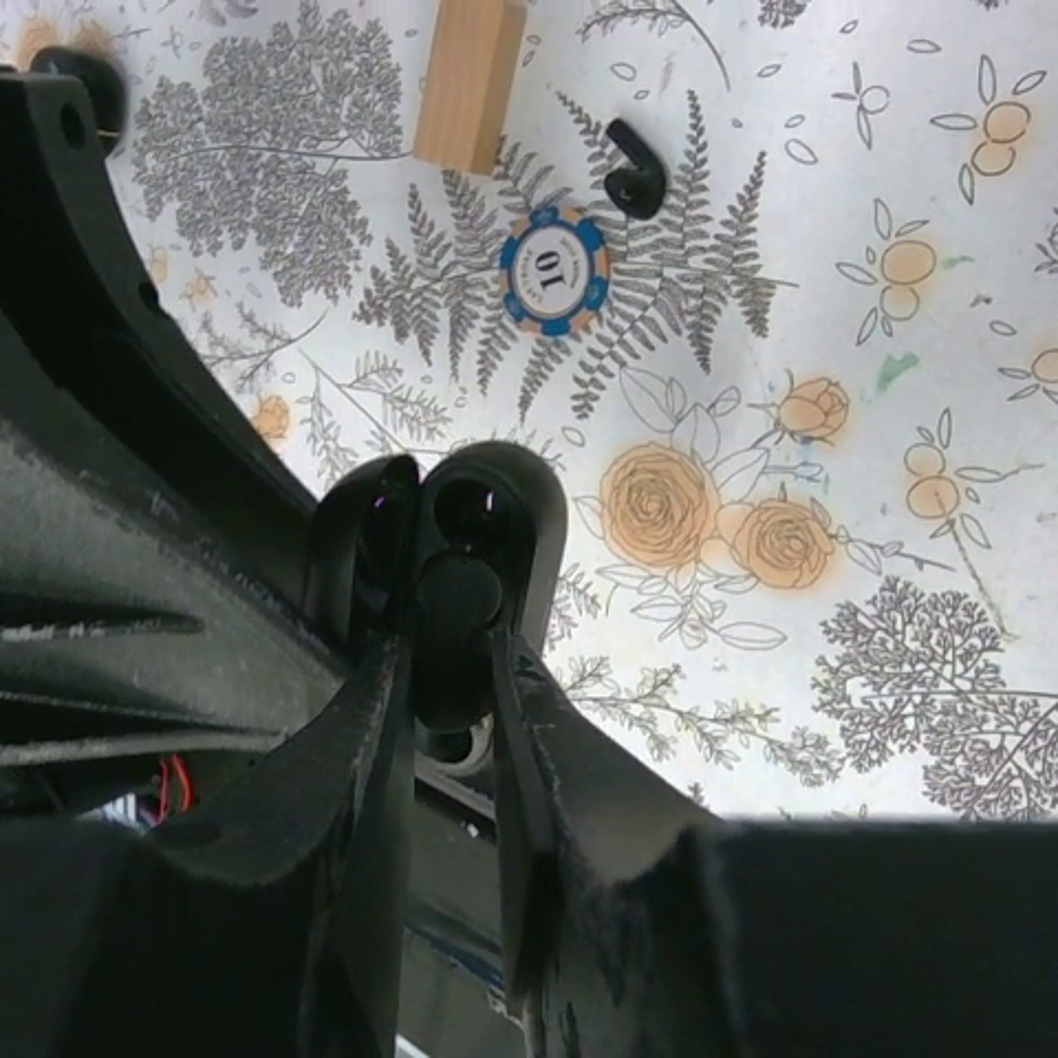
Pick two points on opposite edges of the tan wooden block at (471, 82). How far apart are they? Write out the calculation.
Physical size: about 2.8 cm
Endpoints: (426, 73), (510, 90)
Apparent size = sqrt((510 - 426)^2 + (90 - 73)^2) = 86 px
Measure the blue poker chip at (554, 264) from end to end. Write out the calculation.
Physical size: about 4.0 cm
Endpoints: (554, 206), (554, 336)
Apparent size = 336 - 206 = 130 px
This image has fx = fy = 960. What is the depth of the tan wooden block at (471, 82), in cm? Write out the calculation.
Depth = focal length * physical size / apparent size = 960 * 2.8 / 86 = 31.3 cm
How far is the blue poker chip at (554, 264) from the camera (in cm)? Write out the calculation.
Depth = focal length * physical size / apparent size = 960 * 4.0 / 130 = 29.5 cm
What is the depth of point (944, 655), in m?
0.255
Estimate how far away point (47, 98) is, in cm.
15.9
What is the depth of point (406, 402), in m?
0.351
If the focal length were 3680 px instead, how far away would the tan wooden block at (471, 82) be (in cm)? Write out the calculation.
Depth = focal length * physical size / apparent size = 3680 * 2.8 / 86 = 119.8 cm
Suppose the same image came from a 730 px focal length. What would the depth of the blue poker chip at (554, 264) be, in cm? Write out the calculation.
Depth = focal length * physical size / apparent size = 730 * 4.0 / 130 = 22.5 cm
